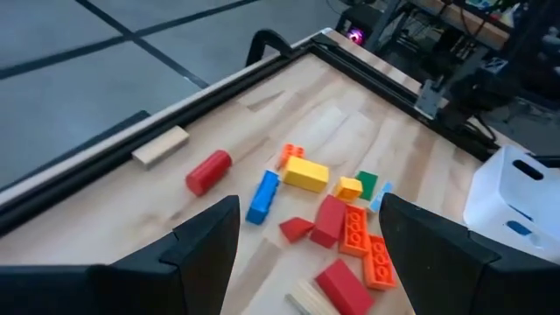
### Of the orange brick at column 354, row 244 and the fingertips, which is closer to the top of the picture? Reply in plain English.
The fingertips are closer to the top edge than the orange brick at column 354, row 244.

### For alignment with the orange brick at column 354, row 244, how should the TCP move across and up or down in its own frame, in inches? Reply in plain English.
Approximately 3.2 inches right and 6.8 inches down.

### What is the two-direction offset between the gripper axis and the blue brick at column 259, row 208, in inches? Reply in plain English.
It's 1.5 inches left and 4.6 inches down in the gripper's frame.

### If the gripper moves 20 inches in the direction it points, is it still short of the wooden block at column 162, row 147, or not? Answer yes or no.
no

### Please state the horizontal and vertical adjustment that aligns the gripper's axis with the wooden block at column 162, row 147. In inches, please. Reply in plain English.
It's 6.7 inches left and 2.2 inches down.

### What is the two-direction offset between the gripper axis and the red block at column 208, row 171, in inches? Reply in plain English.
In the gripper frame, pointing the fingers straight at the red block at column 208, row 171 calls for a shift of 4.1 inches left and 3.2 inches down.

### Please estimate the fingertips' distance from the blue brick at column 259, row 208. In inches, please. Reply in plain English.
I estimate 9.4 inches.

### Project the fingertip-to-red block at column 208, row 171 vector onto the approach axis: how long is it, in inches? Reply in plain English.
Still 9.2 inches.

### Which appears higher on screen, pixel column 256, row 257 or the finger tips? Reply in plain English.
In the photo, the finger tips appear higher than pixel column 256, row 257.

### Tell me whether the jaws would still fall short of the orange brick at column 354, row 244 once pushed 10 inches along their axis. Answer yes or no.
no

